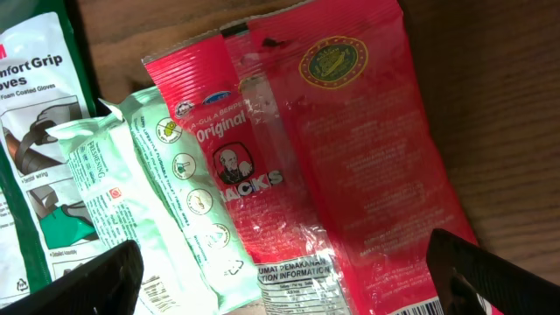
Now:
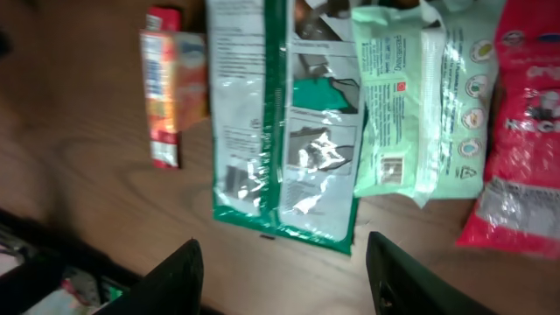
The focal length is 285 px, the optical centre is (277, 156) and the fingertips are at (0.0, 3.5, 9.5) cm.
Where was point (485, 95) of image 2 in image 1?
[200, 173]
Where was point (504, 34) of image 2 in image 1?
[175, 108]
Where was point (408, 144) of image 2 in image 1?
[157, 255]
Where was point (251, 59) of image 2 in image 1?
out of view
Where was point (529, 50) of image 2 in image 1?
[193, 116]
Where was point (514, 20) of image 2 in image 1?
[174, 93]
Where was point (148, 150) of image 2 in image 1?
out of view
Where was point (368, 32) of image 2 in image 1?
[69, 148]
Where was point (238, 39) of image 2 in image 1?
out of view
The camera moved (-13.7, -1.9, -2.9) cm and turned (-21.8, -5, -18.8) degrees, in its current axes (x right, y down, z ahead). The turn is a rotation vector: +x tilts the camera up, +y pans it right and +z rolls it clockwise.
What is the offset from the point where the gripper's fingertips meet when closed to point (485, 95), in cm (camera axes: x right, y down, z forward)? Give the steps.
Match in image 1: (200, 173)
Lens distortion: small
Corrected for the turn = (200, 173) rotated by (21.8, 5, 18.8) degrees = (239, 40)
Parallax in x = 239 - 485 = -246 px
Pixels from centre = 239 - 277 = -38 px
Depth = (focal length · move right - pixels from centre · move ahead) / parallax = (285 · (-13.7) - (-38) · (-2.9)) / (-246) = (-3904.5 - 110.2) / (-246) = -4014.7 / (-246) = 16.3 cm
Right of the camera = (x - centre x) · depth / focal length = (485 - 277) · 16.3 / 285 = 11.9 cm
Down from the camera = (y - centre y) · depth / focal length = (95 - 156) · 16.3 / 285 = -3.5 cm
From the fingertips = (right, down, depth) - fingertips = (11.9, -3.5, 16.3) - (0.0, 3.5, 9.5) = (11.9, -7.0, 6.8) cm
Between the fingers? no
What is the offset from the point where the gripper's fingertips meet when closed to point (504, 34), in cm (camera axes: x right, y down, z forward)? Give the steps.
Match in image 1: (175, 108)
Lens distortion: small
Corrected for the turn = (175, 108) rotated by (21.8, 5, 18.8) degrees = (230, -46)
Parallax in x = 230 - 504 = -274 px
Pixels from centre = 230 - 277 = -47 px
Depth = (focal length · move right - pixels from centre · move ahead) / parallax = (285 · (-13.7) - (-47) · (-2.9)) / (-274) = (-3904.5 - 136.3) / (-274) = -4040.8 / (-274) = 14.7 cm
Right of the camera ≈ 11.9 cm
Down from the camera ≈ -6.4 cm
From the fingertips = (right, down, depth) - fingertips = (11.9, -6.4, 14.7) - (0.0, 3.5, 9.5) = (11.9, -9.9, 5.2) cm
Between the fingers? no
